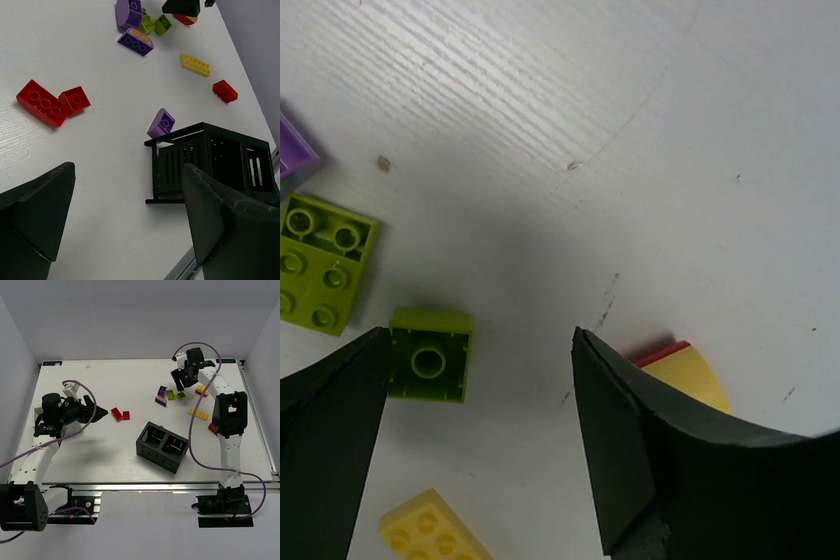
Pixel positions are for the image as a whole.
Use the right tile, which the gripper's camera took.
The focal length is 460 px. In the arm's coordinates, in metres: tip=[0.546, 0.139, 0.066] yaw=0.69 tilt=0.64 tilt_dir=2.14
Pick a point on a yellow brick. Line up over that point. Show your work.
Yellow brick: at (433, 531)
Spot straight below the gripper: (476, 298)
Gap right in the image ≈ -0.021 m
Gap up in the image ≈ -0.114 m
Image right, in the arm's axes = (cos(yaw), sin(yaw)) = (cos(0.69), sin(0.69)) = (0.771, 0.637)
Image up, in the arm's axes = (-sin(yaw), cos(yaw)) = (-0.637, 0.771)
Move = gap right × image right + gap up × image up = -0.021 × (0.771, 0.637) + (-0.114) × (-0.637, 0.771) = (0.056, -0.101) m
Goal = tip + move = (0.546, 0.139) + (0.056, -0.101) = (0.602, 0.038) m
Distance to move = √(0.056² + (-0.101)²) = 0.115 m
Already lined up (within 0.02 m)? 0.115 ≥ 0.02, so no
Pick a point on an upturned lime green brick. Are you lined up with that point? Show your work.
Upturned lime green brick: at (429, 354)
Spot straight below the gripper: (476, 298)
Gap right in the image ≈ -0.019 m
Gap up in the image ≈ -0.018 m
Image right, in the arm's axes = (cos(yaw), sin(yaw)) = (cos(0.69), sin(0.69)) = (0.771, 0.637)
Image up, in the arm's axes = (-sin(yaw), cos(yaw)) = (-0.637, 0.771)
Move = gap right × image right + gap up × image up = -0.019 × (0.771, 0.637) + (-0.018) × (-0.637, 0.771) = (-0.003, -0.026) m
Goal = tip + move = (0.546, 0.139) + (-0.003, -0.026) = (0.543, 0.113) m
Distance to move = √((-0.003)² + (-0.026)²) = 0.026 m
Lined up (within 0.02 m)? 0.026 ≥ 0.02, so no
